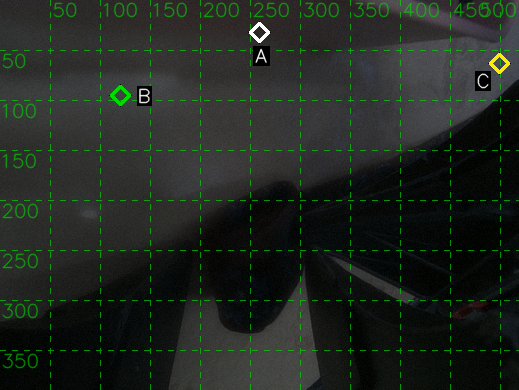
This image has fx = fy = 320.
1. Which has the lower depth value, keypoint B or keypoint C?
Keypoint B sits closer.
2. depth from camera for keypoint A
Estimated at 14.1 cm.
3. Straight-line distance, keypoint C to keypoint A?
Approximately 43.6 cm.
